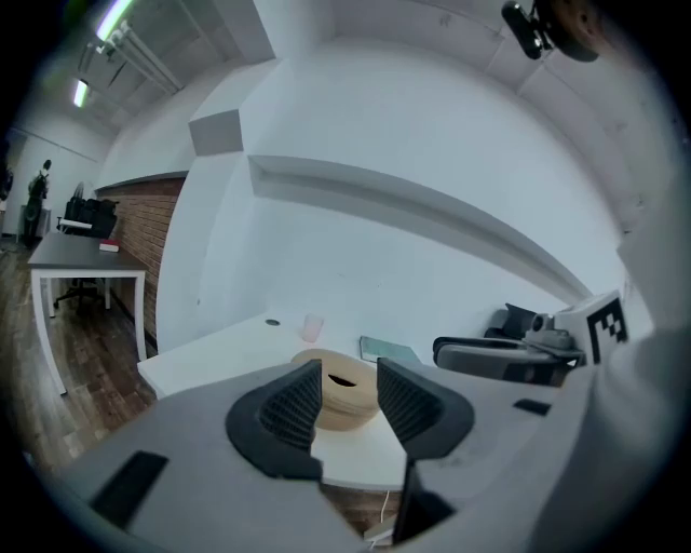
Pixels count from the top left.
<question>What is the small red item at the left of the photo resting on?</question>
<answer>The grey-topped table with white legs</answer>
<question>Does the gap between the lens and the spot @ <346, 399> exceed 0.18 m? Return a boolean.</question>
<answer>true</answer>
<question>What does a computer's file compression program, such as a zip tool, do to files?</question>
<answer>It packs them so that they take up less storage space.</answer>
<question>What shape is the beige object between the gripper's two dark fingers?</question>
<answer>It is round, like a thick ring or roll.</answer>
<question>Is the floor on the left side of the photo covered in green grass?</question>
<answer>No, the floor there looks like dark wood.</answer>
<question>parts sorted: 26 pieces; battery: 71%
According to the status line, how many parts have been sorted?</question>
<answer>26 pieces</answer>
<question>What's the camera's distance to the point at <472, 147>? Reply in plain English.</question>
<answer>The depth at the point at <472, 147> is 0.545 m.</answer>
